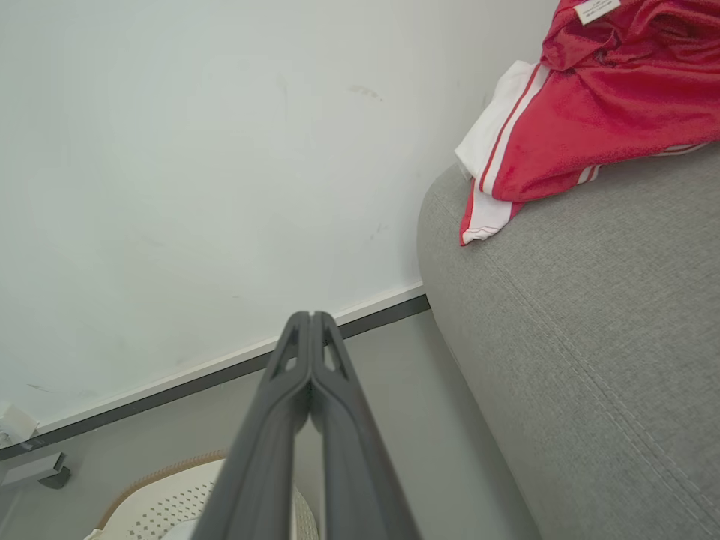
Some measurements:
Where along the depth axis is the spot at pixel (x=238, y=311), counting from the camera (m)?
Approx. 0.720 m
At which pixel can you see the red garment, and how far away, in m?
(x=624, y=98), 0.300 m
